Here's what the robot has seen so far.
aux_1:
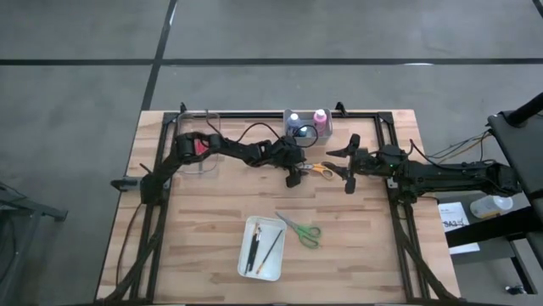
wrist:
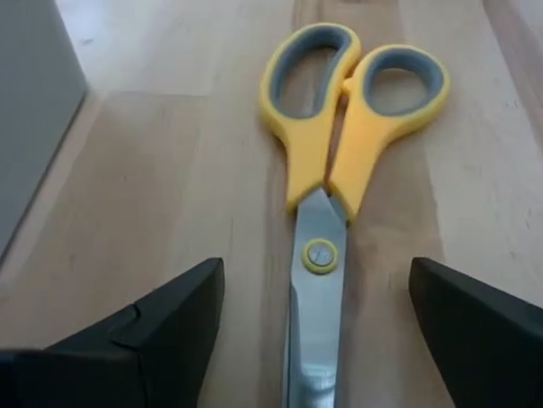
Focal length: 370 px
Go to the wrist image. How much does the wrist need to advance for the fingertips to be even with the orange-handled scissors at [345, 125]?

1.3 inches

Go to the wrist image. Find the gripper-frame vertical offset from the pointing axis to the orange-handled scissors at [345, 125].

up 1.5 inches

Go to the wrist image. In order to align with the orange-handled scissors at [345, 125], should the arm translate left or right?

right

